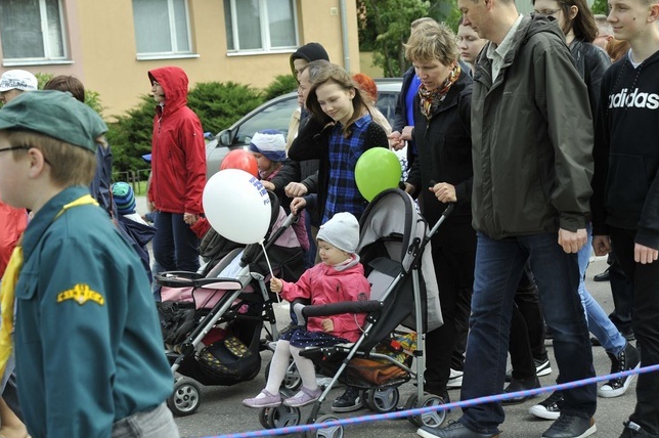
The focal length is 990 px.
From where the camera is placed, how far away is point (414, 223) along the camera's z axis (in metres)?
4.99

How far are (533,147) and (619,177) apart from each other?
1.36 feet

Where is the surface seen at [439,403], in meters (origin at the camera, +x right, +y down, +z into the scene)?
(0.57, 0.96, 5.16)

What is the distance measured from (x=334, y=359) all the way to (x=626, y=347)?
1807 mm

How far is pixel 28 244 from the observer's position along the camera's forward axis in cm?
247

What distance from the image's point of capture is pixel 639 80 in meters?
4.31

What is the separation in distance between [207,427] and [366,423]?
871 mm

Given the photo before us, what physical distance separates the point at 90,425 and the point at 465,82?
128 inches

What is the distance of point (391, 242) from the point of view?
5383 millimetres

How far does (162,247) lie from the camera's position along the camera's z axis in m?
7.57

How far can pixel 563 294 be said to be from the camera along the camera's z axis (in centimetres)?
446

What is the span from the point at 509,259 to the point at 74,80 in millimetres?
3280

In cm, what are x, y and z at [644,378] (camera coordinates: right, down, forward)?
(138, 70, 435)

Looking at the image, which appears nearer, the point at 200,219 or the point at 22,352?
the point at 22,352

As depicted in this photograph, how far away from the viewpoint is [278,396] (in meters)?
5.15

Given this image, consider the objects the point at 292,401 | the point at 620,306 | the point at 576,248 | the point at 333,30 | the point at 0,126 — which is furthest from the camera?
the point at 333,30

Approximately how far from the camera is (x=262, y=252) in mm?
5673

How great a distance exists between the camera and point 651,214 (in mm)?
4189

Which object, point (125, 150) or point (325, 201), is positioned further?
point (125, 150)

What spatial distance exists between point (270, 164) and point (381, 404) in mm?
2120

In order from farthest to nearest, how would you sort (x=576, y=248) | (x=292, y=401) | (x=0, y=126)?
(x=292, y=401)
(x=576, y=248)
(x=0, y=126)

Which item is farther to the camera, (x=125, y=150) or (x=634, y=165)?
(x=125, y=150)

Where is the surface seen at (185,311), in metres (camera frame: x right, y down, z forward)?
(-0.81, 0.52, 5.58)
